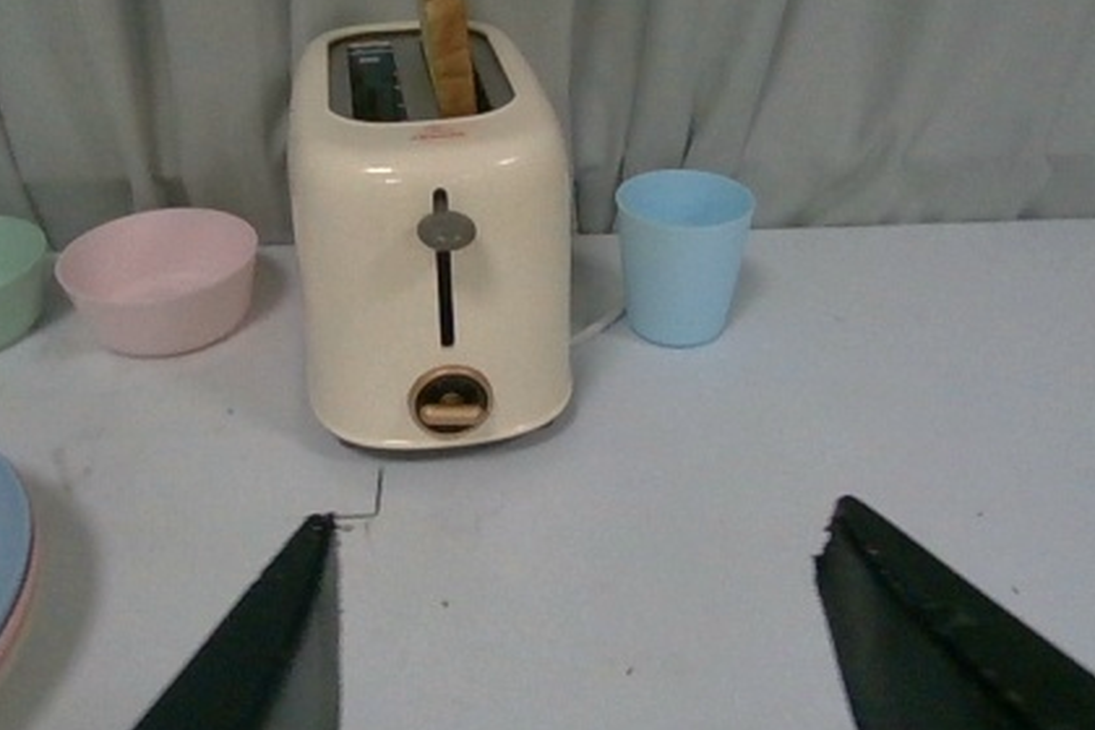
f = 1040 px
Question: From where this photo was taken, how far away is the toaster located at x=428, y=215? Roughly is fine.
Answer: approximately 44 centimeters

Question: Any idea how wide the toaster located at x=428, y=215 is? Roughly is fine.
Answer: approximately 12 centimeters

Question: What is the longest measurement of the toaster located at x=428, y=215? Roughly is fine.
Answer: approximately 19 centimeters

